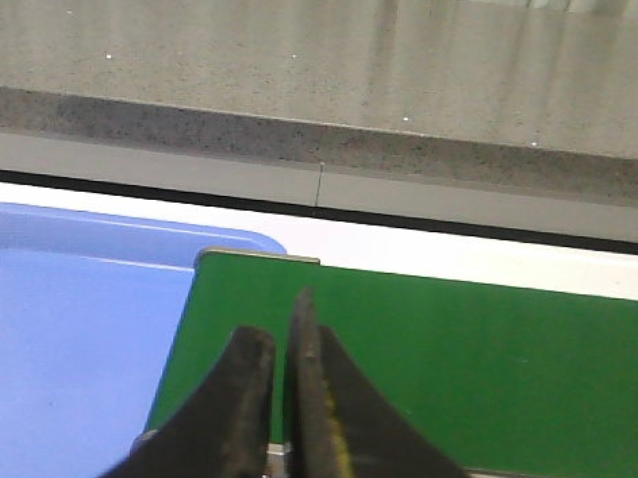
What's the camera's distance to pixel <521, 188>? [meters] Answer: approximately 0.594m
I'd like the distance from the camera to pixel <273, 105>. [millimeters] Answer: approximately 586mm
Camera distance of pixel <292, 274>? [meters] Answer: approximately 0.417m
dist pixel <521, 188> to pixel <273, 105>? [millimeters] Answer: approximately 230mm
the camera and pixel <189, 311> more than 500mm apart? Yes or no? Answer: no
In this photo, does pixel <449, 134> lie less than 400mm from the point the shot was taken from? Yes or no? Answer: no
